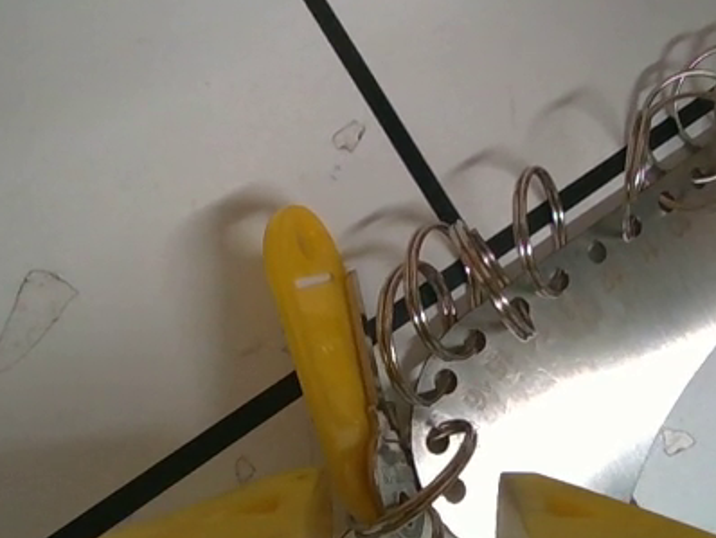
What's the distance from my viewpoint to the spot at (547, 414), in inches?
The depth is 4.9 inches.
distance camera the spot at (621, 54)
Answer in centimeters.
It's about 14.1 centimeters away.
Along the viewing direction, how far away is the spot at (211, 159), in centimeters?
Roughly 11.5 centimeters from the viewpoint.
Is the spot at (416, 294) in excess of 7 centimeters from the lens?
Yes.
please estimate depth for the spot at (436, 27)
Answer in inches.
Maybe 5.1 inches.
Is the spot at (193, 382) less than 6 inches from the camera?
Yes.
